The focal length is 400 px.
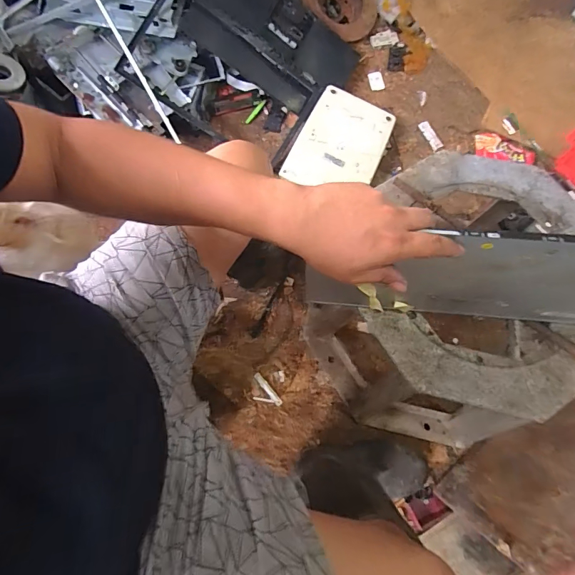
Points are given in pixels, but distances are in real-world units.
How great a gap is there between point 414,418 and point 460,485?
13.6 centimetres

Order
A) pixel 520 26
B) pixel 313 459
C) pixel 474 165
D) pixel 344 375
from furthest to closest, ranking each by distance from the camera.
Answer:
pixel 520 26
pixel 344 375
pixel 313 459
pixel 474 165

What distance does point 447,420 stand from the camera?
0.856 meters

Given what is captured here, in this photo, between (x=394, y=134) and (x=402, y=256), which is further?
(x=394, y=134)

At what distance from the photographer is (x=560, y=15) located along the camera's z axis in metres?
1.094

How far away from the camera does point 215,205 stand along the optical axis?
30.8 centimetres

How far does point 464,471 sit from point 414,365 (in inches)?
16.16

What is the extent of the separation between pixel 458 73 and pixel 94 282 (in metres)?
1.142

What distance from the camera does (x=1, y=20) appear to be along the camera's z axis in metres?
0.858

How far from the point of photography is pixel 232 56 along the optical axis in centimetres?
97.3

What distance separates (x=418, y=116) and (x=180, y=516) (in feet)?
3.478

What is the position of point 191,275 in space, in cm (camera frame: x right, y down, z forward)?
(-11.6, -1.9, 49.0)

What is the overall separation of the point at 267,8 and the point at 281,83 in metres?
0.190

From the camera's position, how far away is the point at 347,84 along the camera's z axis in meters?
1.080

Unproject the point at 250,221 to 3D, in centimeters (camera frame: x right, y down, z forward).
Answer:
(-2.9, -5.4, 30.8)

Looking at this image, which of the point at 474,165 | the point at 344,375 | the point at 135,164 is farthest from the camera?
the point at 344,375

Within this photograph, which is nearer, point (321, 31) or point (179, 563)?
point (179, 563)

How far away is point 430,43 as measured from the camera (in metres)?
1.097

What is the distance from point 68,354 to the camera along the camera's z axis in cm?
32.6

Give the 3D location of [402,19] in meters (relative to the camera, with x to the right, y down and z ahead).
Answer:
(0.346, -0.810, 1.092)

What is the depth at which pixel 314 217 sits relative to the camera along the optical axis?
30.5 centimetres

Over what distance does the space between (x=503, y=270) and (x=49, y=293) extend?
0.423 meters

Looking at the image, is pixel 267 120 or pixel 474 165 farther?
pixel 267 120
